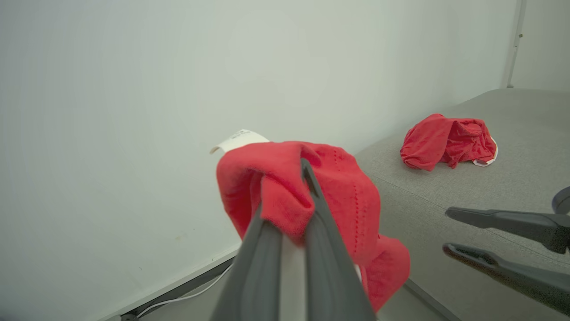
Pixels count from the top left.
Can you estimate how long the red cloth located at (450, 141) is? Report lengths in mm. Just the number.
186
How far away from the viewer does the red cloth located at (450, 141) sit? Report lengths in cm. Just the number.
44.4
